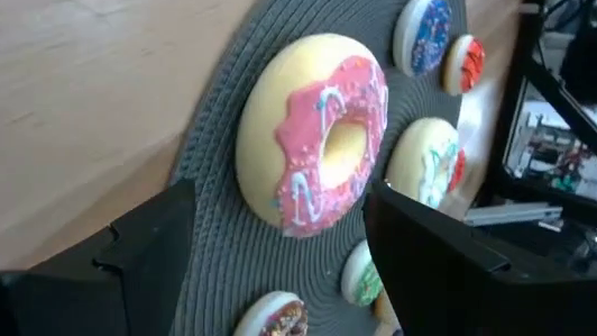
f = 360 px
Are my finger tips less than 7 centimetres off from the donut?
Yes.
